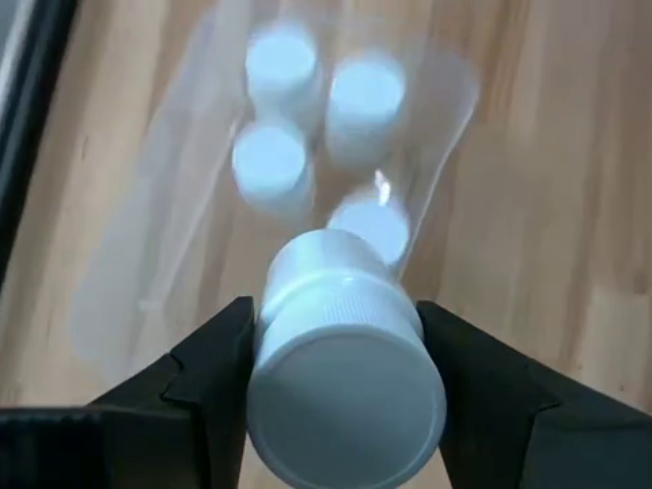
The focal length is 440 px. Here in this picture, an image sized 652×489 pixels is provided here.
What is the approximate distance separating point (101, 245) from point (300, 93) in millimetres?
169

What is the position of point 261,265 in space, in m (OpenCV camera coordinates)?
(-0.042, 0.014, 0.283)

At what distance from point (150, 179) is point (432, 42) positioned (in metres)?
0.216

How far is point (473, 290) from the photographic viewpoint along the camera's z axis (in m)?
0.281

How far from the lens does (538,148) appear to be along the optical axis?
11.64 inches

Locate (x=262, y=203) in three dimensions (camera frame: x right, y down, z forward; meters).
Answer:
(-0.032, -0.021, 0.218)

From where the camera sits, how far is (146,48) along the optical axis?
0.308m

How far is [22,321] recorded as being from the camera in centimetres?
27.6

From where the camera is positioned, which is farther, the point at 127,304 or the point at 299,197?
the point at 127,304

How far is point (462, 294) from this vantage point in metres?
0.281

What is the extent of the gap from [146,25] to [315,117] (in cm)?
16.9

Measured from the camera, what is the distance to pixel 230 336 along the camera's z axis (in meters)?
0.082

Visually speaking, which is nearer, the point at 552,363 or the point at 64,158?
the point at 552,363

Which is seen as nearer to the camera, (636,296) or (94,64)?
(636,296)

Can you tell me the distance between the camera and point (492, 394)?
0.070 metres

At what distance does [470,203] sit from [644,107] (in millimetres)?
133

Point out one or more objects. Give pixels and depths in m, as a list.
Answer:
- white pill bottle (342, 356): 0.082 m

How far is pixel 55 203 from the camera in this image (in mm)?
290
